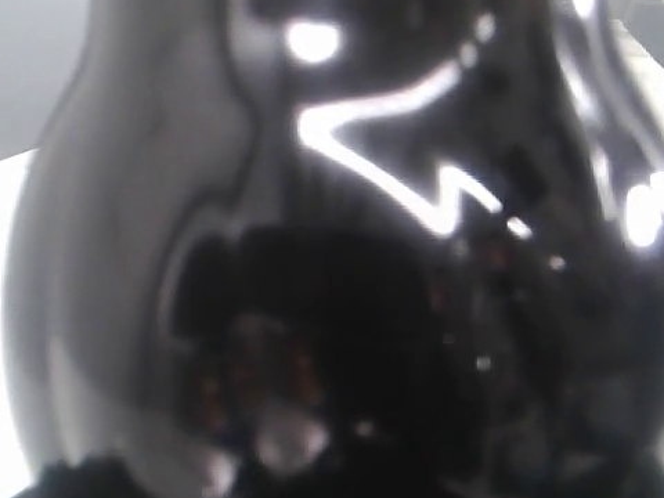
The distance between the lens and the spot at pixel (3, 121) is 100 centimetres.
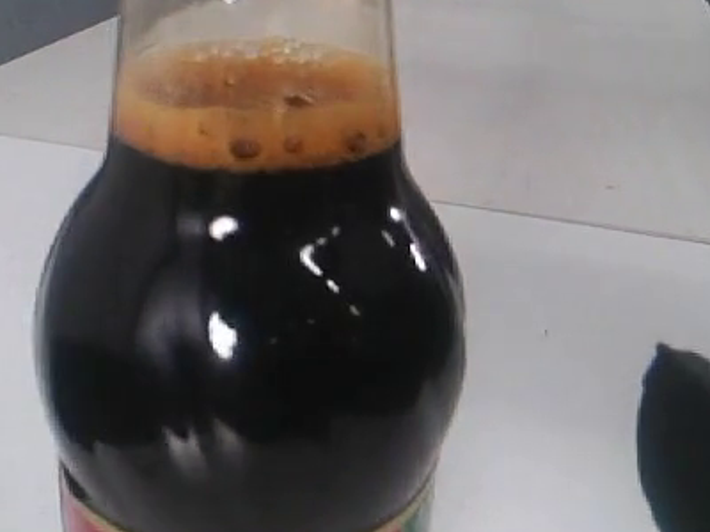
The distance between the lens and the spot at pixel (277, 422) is 10 centimetres.
